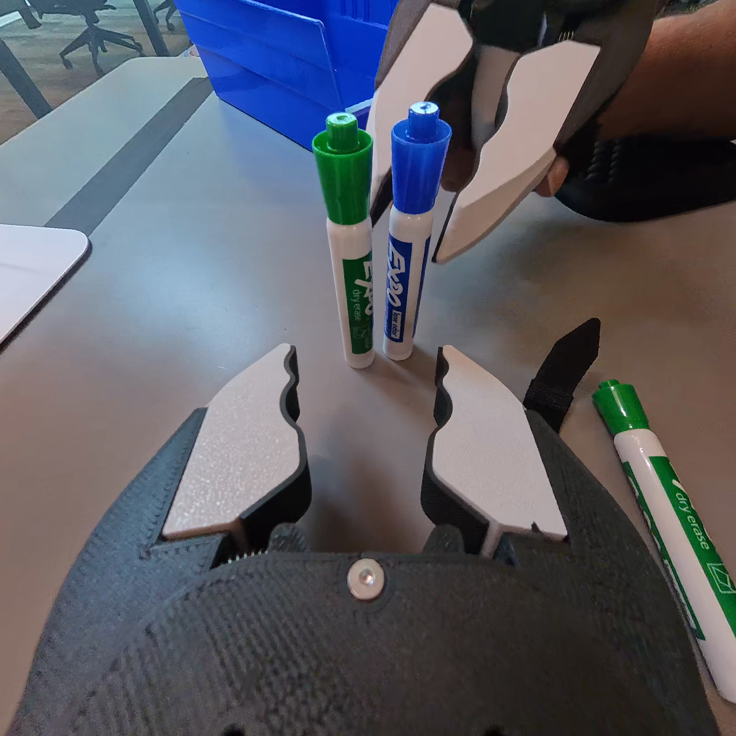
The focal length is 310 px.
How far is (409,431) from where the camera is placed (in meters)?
0.166

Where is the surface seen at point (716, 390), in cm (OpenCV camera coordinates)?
(19.7, 1.3, 17.4)

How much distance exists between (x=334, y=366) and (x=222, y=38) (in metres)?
0.378

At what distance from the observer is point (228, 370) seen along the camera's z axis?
188mm

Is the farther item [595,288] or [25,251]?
[25,251]

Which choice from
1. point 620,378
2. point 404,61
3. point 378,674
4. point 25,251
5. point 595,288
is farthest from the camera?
point 25,251

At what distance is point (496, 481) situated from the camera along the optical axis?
0.230 ft

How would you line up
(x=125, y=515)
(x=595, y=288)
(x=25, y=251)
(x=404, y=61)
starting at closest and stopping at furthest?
(x=125, y=515) < (x=404, y=61) < (x=595, y=288) < (x=25, y=251)

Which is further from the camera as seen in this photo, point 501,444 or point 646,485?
point 646,485

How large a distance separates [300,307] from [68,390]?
0.145 meters

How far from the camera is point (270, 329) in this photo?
20.4 cm

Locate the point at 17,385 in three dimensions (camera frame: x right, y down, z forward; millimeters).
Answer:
(-210, 11, 184)

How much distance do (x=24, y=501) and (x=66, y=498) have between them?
2.0 centimetres

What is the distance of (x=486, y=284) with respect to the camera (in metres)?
0.222

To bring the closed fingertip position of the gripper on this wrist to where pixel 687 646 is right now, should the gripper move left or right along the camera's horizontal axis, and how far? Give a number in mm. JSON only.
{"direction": "right", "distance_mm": 49}

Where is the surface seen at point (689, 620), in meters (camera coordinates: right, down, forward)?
(0.123, 0.097, 0.119)

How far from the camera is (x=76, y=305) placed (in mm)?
218

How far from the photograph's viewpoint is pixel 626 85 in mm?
182

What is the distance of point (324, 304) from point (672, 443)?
21.3 cm

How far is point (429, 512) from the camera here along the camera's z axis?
0.253 feet

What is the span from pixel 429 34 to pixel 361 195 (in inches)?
3.55

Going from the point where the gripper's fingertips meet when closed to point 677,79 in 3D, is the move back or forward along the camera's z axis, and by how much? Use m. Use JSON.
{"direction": "forward", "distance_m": 0.037}

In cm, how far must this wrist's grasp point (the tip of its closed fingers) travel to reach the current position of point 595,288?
18.3

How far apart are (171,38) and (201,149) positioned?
4.228m

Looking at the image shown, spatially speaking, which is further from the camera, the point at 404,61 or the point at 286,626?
the point at 404,61

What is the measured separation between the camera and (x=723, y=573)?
0.116 meters

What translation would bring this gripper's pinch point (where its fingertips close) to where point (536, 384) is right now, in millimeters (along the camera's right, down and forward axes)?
(92, 18, 24)
